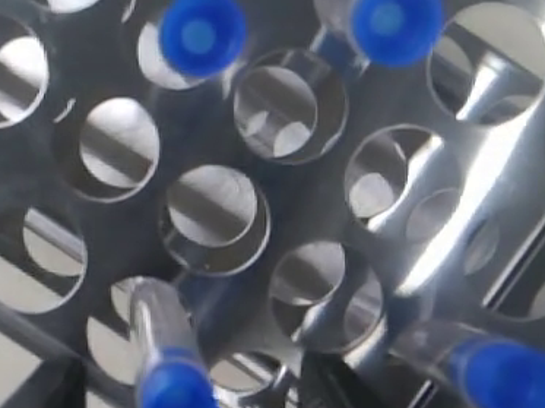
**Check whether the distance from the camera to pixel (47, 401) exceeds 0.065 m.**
Yes.

